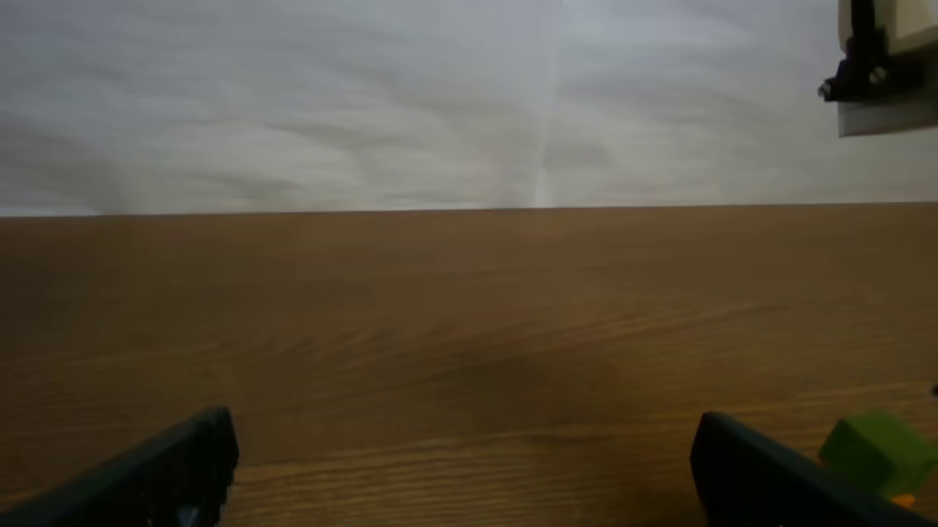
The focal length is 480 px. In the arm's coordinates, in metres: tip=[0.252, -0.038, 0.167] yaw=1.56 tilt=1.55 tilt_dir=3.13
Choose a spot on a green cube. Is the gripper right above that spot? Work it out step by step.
Green cube: pixel (874, 451)
Going straight down, the gripper lands: below the picture
Error right in the picture: about 0.198 m
Error up in the picture: about 0.101 m
Picture right, in the arm's axes = (cos(yaw), sin(yaw)) = (cos(1.56), sin(1.56)) = (0.011, 1.000)
Picture up, in the arm's axes = (-sin(yaw), cos(yaw)) = (-1.000, 0.011)
Move = error right * picture right + error up * picture up = 0.198 * (0.011, 1.000) + 0.101 * (-1.000, 0.011) = (-0.099, 0.199) m
New position = tip + move = (0.252, -0.038) + (-0.099, 0.199) = (0.153, 0.161) m
Length of the move = sqrt((-0.099)^2 + 0.199^2) = 0.222 m
Lined up (within 0.02 m)? 0.222 >= 0.02, so no
